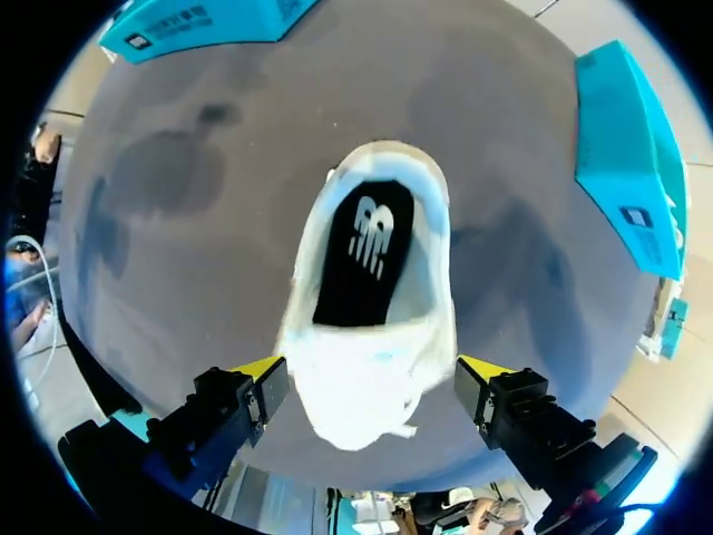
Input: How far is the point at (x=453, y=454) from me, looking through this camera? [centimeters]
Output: 30
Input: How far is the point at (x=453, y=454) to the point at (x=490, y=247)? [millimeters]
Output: 354
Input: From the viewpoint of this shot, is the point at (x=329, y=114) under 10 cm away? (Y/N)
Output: N
